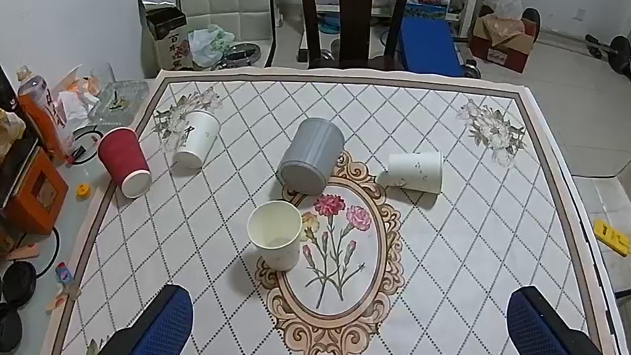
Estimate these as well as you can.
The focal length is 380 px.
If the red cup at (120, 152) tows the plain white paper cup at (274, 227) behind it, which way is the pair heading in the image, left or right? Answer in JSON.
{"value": "left"}
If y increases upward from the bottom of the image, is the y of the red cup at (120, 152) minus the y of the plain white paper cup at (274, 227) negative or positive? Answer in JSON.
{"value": "positive"}
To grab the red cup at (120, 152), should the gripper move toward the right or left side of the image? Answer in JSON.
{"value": "left"}
